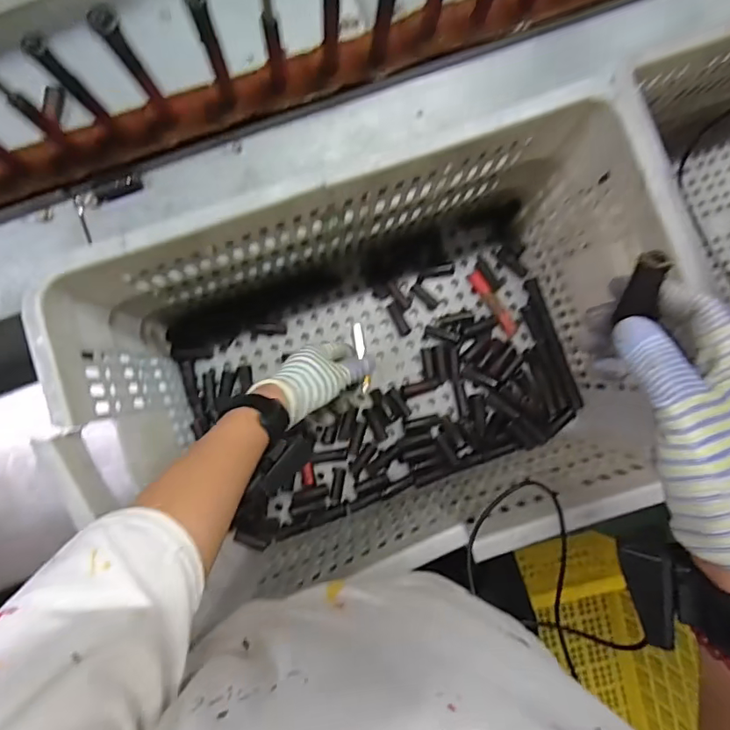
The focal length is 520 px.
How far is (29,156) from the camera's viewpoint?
472 millimetres

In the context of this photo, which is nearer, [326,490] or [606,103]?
[606,103]

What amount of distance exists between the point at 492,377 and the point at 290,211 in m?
0.36

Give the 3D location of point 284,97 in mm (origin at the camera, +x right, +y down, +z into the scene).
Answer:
(-78, -259, 501)

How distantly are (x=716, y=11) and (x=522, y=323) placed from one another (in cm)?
38.5

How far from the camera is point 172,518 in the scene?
13.52 inches

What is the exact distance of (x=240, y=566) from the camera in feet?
1.97

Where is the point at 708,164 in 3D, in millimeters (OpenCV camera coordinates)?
(468, -273, 705)

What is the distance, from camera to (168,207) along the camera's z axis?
533mm

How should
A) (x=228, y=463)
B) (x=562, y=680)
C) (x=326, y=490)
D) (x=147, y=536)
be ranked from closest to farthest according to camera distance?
(x=562, y=680), (x=147, y=536), (x=228, y=463), (x=326, y=490)

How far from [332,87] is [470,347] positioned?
0.35 meters

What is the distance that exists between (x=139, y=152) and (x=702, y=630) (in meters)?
0.58

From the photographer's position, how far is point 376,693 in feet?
0.74

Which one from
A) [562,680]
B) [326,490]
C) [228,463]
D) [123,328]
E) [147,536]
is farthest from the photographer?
[326,490]

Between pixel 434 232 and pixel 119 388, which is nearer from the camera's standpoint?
pixel 119 388

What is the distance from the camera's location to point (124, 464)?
1.574ft

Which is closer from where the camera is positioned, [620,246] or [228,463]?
[228,463]

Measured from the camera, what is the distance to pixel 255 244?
506 millimetres

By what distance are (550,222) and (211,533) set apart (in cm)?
50.4

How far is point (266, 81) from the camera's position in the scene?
490 mm

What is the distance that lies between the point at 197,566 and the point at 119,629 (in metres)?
0.08

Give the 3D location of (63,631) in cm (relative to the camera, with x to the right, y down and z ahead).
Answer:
(-14.6, 12.9, 25.1)

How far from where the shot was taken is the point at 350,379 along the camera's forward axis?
1.801 feet
